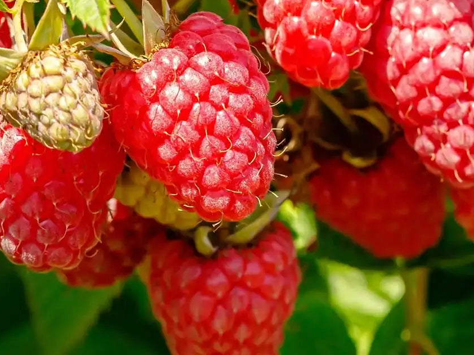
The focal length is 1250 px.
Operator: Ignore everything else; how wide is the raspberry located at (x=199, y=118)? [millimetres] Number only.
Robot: 20
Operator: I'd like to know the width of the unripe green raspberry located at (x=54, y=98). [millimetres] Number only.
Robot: 12
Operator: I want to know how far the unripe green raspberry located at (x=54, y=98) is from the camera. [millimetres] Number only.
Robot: 151
